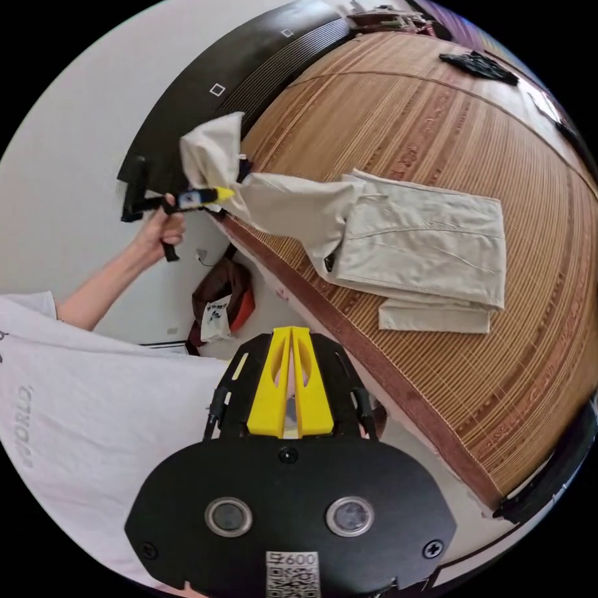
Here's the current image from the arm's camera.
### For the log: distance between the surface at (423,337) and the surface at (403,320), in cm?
7.5

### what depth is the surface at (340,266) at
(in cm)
51.1

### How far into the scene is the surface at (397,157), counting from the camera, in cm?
45.3

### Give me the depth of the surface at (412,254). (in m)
0.431

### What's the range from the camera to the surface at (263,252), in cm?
69.5

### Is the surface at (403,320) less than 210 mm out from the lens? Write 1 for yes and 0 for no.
0

